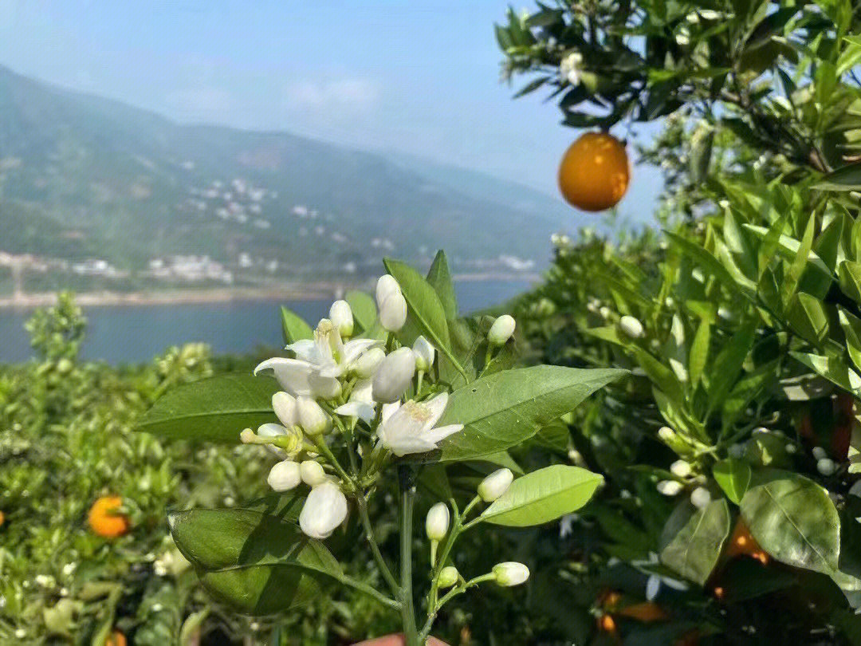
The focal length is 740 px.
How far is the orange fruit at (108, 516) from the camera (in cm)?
107.6
